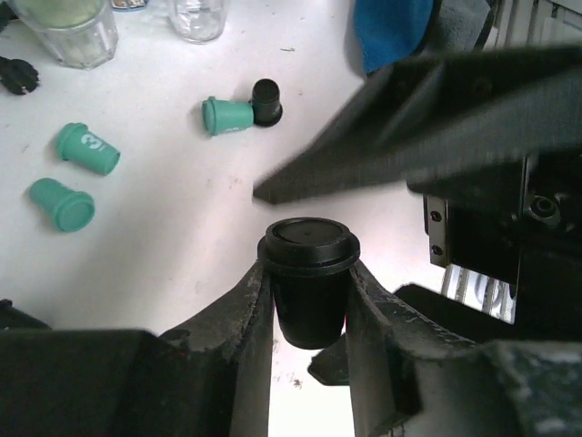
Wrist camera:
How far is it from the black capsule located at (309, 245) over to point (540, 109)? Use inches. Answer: The distance is about 3.0 inches.
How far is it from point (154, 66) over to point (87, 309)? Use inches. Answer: The distance is about 9.6 inches.
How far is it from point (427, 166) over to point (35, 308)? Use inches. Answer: The distance is about 12.3 inches.
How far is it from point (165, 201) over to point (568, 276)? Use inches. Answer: The distance is about 11.5 inches.
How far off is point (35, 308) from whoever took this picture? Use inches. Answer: Close to 11.0 inches.
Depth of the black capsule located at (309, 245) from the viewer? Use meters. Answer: Looks like 0.122 meters.
